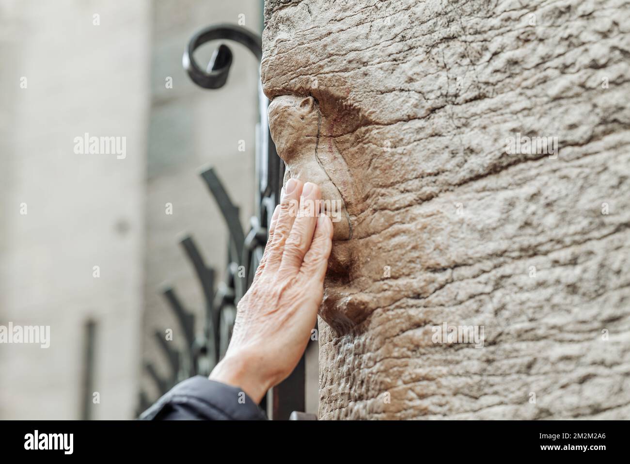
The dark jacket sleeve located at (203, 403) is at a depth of 94.0 cm.
